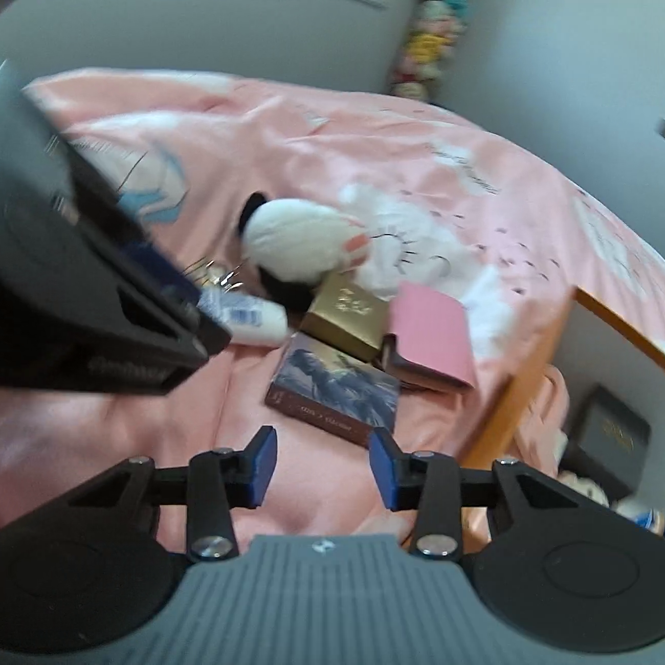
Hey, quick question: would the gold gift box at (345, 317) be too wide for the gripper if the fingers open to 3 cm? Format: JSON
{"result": true}
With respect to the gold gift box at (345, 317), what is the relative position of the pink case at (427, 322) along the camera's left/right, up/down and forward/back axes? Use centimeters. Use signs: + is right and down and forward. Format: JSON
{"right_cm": 7.3, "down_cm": 0.1, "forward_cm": 3.4}
